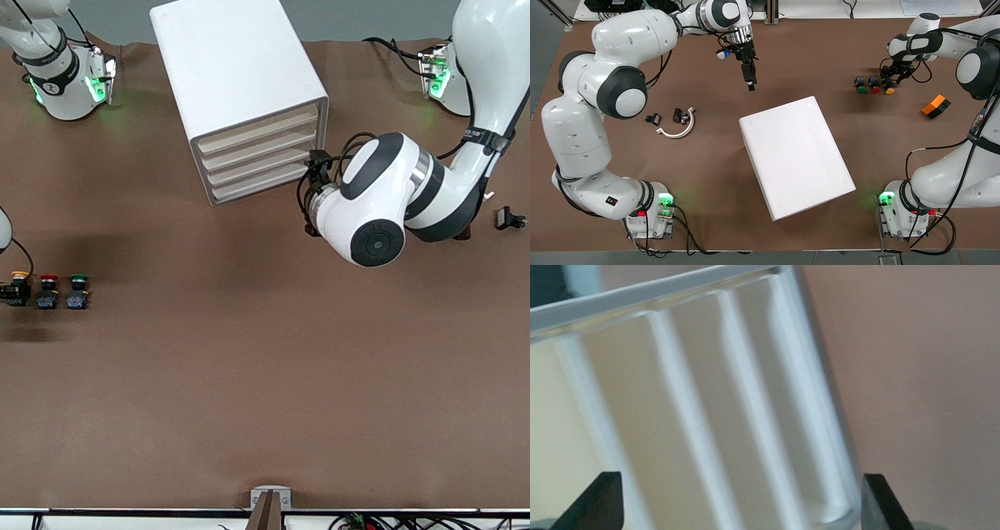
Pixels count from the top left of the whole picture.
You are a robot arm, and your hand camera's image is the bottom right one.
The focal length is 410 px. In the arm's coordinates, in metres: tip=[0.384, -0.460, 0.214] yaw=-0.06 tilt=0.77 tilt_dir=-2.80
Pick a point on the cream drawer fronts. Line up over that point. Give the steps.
Cream drawer fronts: pixel (692, 422)
Going straight down, the gripper lands at: (942, 343)
Gap right in the picture ≈ -0.122 m
Gap up in the picture ≈ -0.046 m
Picture right, in the arm's axes = (cos(yaw), sin(yaw)) = (cos(-0.06), sin(-0.06)) = (0.998, -0.060)
Picture up, in the arm's axes = (-sin(yaw), cos(yaw)) = (0.060, 0.998)
Move = gap right × picture right + gap up × picture up = -0.122 × (0.998, -0.060) + (-0.046) × (0.060, 0.998) = (-0.125, -0.039) m
Goal = tip + move = (0.384, -0.460) + (-0.125, -0.039) = (0.259, -0.499) m
Length of the move = √((-0.125)² + (-0.039)²) = 0.131 m
Already lined up (within 0.02 m)? 0.131 ≥ 0.02, so no
